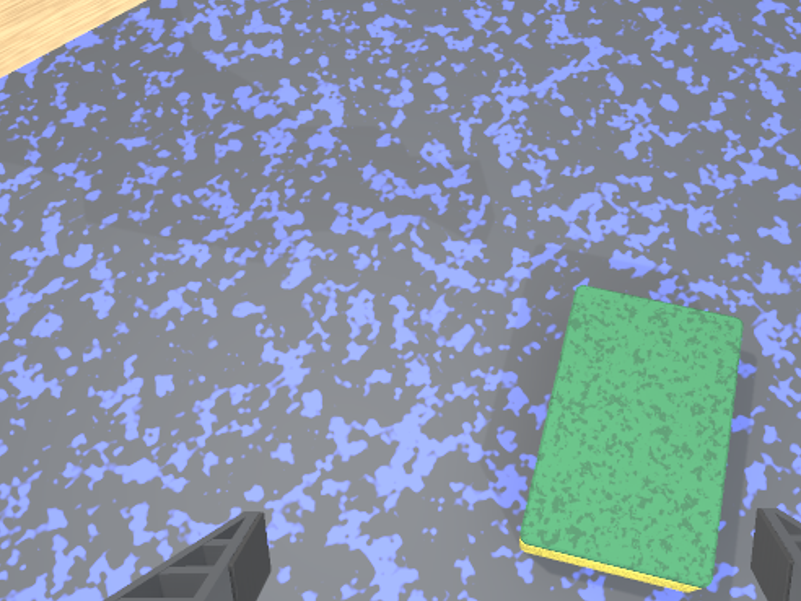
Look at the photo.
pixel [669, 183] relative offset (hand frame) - Right: 7.9cm / up: 5.4cm / forward: 22.0cm
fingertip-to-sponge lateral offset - Right: 4.8cm
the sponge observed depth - 27.3cm
